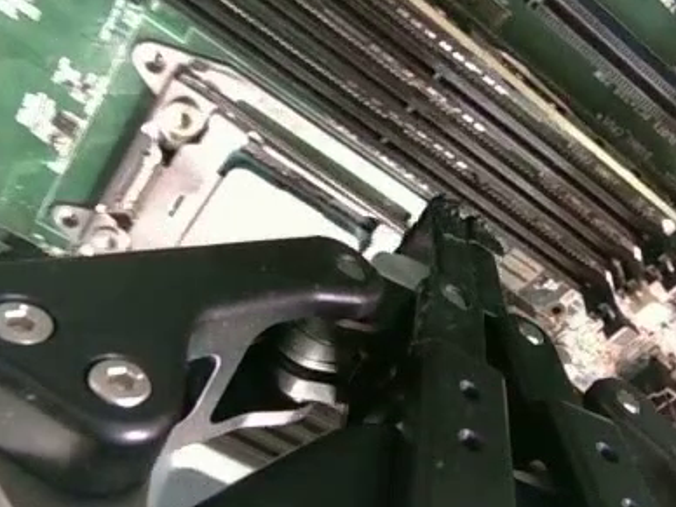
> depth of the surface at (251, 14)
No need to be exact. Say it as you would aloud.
sixteen centimetres
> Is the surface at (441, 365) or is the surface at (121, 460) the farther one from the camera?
the surface at (441, 365)
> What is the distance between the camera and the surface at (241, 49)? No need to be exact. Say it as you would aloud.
sixteen centimetres
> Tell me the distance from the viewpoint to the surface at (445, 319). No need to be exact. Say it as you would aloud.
eleven centimetres
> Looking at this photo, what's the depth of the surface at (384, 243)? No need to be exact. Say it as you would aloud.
eighteen centimetres
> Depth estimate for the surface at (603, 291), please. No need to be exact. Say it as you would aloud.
eighteen centimetres
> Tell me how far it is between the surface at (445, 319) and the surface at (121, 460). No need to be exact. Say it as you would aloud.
six centimetres
